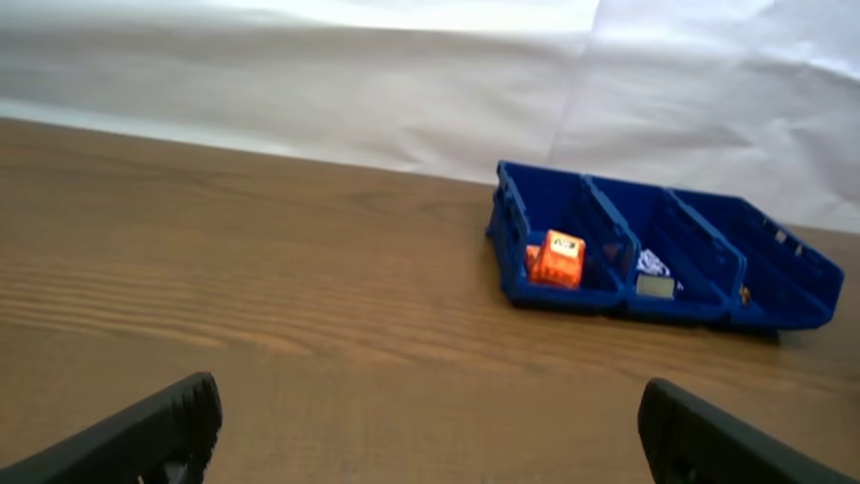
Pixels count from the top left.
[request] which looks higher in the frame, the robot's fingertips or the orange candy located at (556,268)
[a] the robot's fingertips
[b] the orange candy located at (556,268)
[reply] b
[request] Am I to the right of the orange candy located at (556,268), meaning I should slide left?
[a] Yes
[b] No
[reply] b
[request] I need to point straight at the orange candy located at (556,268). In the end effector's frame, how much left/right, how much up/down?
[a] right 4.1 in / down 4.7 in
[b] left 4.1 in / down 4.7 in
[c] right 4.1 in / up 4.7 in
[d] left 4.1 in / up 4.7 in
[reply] a
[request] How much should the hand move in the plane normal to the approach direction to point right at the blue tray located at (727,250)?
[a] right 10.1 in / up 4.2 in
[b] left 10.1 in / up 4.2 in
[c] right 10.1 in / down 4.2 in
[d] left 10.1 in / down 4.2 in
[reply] c
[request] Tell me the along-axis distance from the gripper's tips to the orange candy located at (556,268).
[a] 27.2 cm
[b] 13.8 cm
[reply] a
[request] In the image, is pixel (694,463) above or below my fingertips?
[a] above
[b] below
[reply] b
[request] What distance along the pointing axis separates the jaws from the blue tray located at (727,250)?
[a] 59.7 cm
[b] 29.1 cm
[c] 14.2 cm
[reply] b
